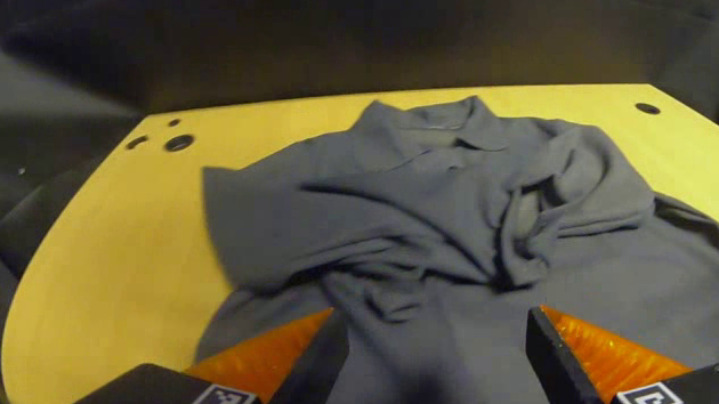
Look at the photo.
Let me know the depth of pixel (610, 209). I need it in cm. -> Roughly 27.7 cm from the viewpoint.
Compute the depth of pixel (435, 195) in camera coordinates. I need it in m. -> Around 0.278 m.
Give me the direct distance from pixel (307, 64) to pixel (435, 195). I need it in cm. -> Close to 40.6 cm.
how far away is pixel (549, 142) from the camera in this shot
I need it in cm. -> I'd estimate 37.5 cm.
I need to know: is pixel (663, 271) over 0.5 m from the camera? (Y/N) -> N.
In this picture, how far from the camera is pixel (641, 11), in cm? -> Its depth is about 42.6 cm.
